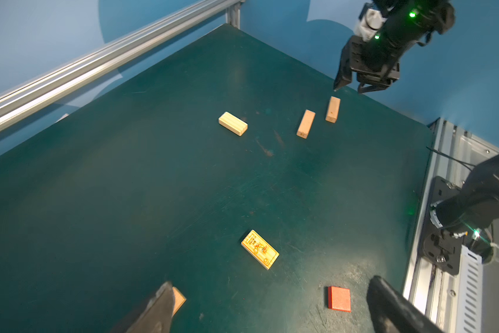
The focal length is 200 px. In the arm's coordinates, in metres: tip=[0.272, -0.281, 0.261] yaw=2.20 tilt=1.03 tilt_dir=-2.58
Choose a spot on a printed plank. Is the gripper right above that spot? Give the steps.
Printed plank: pixel (260, 253)
Going straight down, the gripper lands at: (246, 301)
Gap right in the image ≈ 0.018 m
Gap up in the image ≈ 0.061 m
Image right, in the arm's axes = (cos(yaw), sin(yaw)) = (cos(2.20), sin(2.20)) = (-0.589, 0.808)
Image up, in the arm's axes = (-sin(yaw), cos(yaw)) = (-0.808, -0.589)
Move = gap right × image right + gap up × image up = 0.018 × (-0.589, 0.808) + 0.061 × (-0.808, -0.589) = (-0.060, -0.021) m
New position = tip + move = (0.272, -0.281) + (-0.060, -0.021) = (0.212, -0.302) m
Distance to move = √((-0.060)² + (-0.021)²) = 0.064 m
Lined up (within 0.02 m)? 0.064 ≥ 0.02, so no
